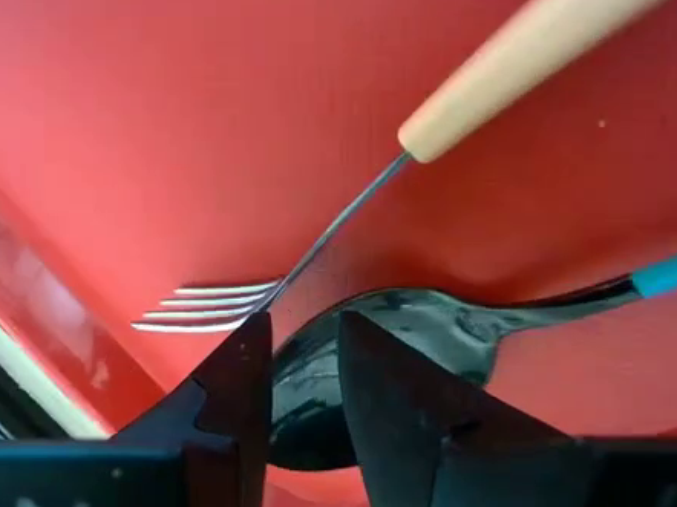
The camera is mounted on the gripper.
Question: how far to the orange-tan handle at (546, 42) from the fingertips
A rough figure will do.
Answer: 3 in

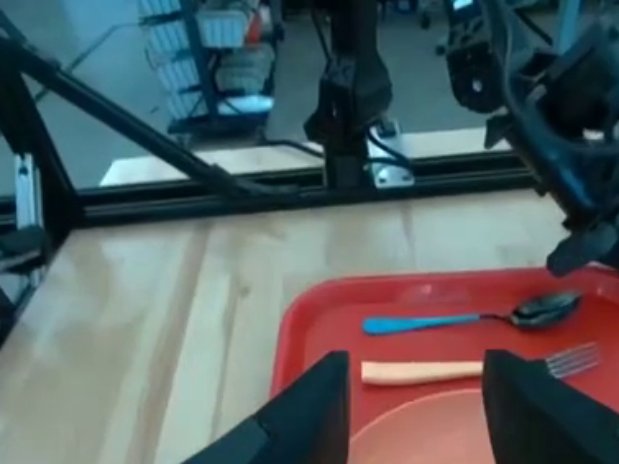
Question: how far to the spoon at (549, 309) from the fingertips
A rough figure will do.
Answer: 17 in

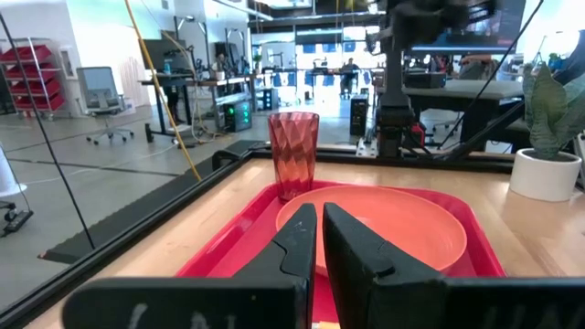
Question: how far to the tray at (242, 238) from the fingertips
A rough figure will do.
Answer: 14 in

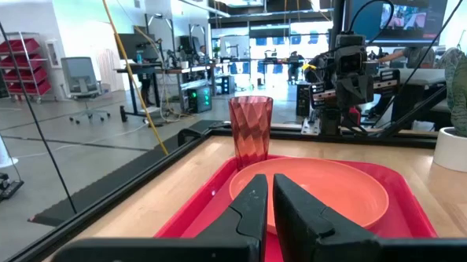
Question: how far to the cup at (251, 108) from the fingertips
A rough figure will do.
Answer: 15 in

